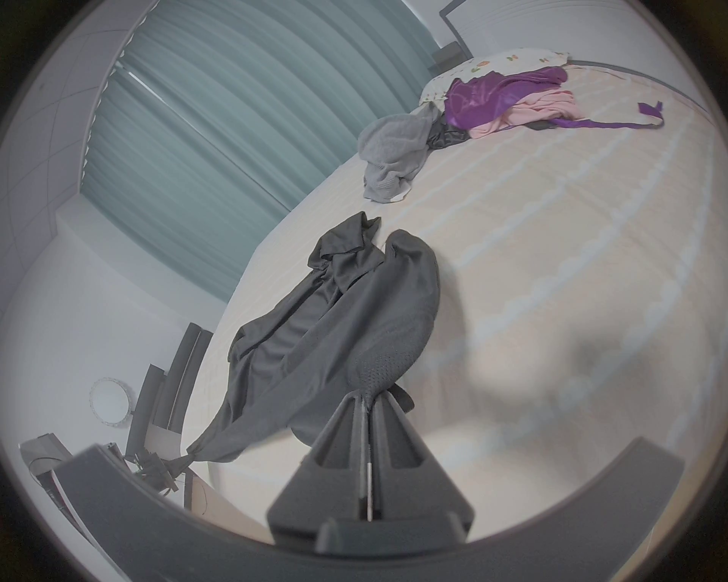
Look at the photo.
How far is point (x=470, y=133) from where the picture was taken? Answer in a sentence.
That's 29.8 cm.
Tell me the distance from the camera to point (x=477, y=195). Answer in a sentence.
Its depth is about 21.8 cm.
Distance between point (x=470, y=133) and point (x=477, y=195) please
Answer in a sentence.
The distance is about 22.1 cm.
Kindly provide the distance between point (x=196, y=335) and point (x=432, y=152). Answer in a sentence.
My estimate is 266.1 cm.
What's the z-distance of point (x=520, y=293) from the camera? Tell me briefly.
Around 13.2 cm.
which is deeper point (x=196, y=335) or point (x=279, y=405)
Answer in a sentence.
I'd go with point (x=196, y=335).
